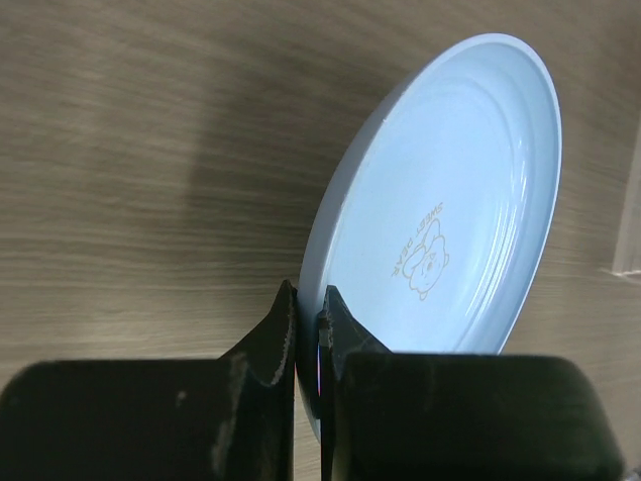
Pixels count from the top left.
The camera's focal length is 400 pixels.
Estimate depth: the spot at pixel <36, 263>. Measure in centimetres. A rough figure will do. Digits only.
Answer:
16
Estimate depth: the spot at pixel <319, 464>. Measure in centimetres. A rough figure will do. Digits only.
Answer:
26
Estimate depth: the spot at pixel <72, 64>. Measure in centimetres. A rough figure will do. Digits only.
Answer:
16
